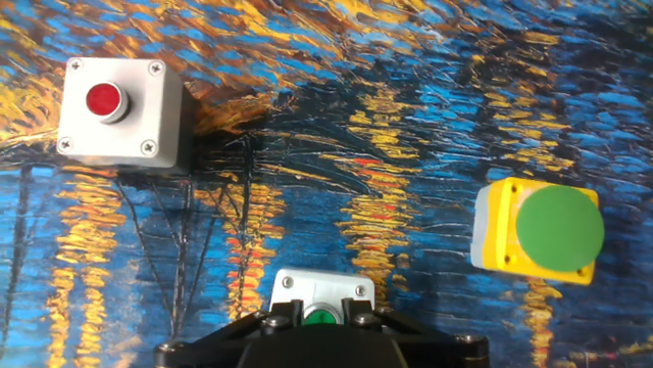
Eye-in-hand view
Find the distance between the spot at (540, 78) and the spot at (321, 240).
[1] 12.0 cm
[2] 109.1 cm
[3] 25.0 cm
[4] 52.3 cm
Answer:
[3] 25.0 cm
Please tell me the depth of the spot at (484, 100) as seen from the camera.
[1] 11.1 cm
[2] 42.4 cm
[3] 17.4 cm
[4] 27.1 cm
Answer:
[2] 42.4 cm
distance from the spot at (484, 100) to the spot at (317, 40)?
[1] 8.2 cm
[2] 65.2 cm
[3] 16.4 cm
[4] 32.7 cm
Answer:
[3] 16.4 cm
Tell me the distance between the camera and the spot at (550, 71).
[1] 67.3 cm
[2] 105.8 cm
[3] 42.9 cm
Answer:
[3] 42.9 cm
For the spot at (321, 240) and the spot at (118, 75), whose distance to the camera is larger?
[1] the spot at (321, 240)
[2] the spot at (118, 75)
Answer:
[1] the spot at (321, 240)
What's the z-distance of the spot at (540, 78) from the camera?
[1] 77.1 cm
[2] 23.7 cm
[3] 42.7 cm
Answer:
[3] 42.7 cm
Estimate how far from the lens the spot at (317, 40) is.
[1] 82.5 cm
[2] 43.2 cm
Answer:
[2] 43.2 cm
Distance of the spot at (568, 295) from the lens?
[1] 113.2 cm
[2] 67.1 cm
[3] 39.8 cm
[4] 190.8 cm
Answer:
[3] 39.8 cm
